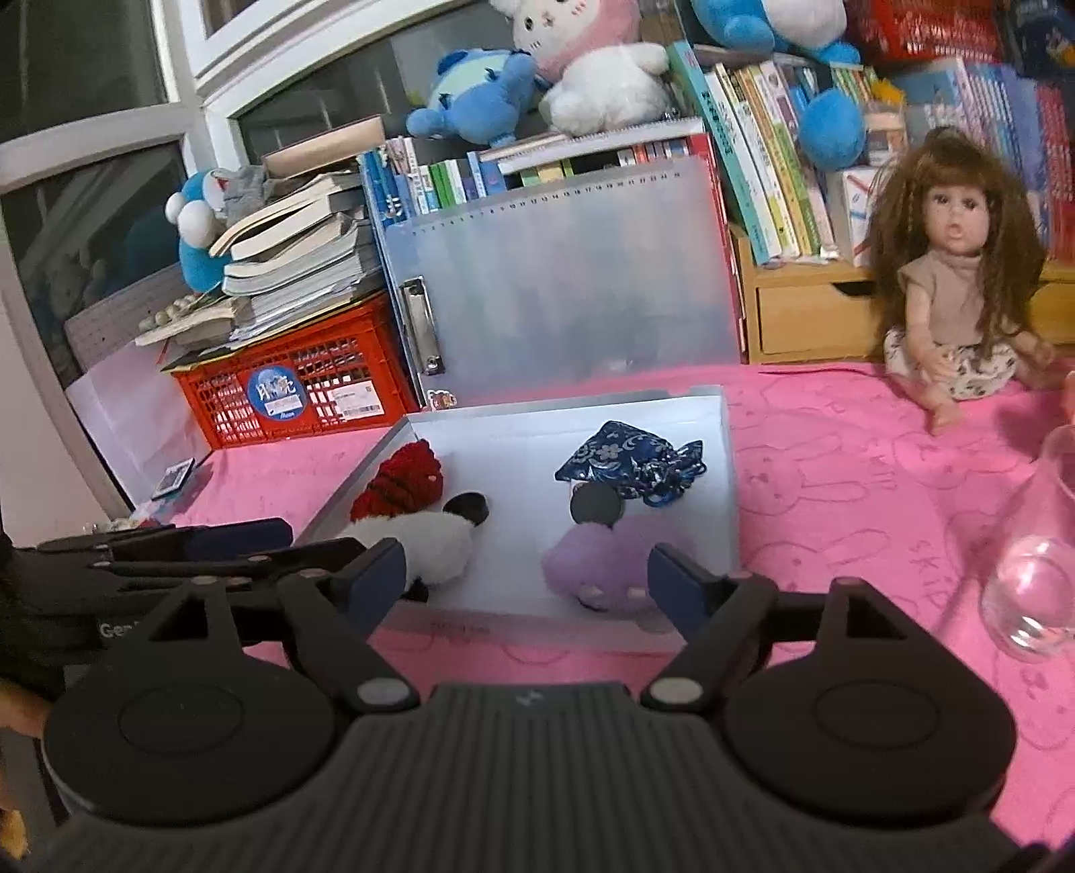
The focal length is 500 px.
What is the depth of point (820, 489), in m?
0.299
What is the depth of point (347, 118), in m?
0.683
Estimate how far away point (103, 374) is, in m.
0.489
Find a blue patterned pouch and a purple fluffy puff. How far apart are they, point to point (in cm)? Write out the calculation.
Blue patterned pouch: at (621, 456), depth ≈ 33.4 cm
Purple fluffy puff: at (598, 565), depth ≈ 24.3 cm
Gap in the image plane ≈ 5.7 cm
Depth gap = 33.4 − 24.3 = 9.1 cm
Total distance = √(gap in the image plane² + depth gap²) = √(5.7² + 9.1²) = 10.7 cm
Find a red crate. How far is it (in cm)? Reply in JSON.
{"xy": [304, 383], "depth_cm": 57.1}
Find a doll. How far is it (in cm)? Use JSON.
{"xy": [938, 250], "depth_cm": 30.5}
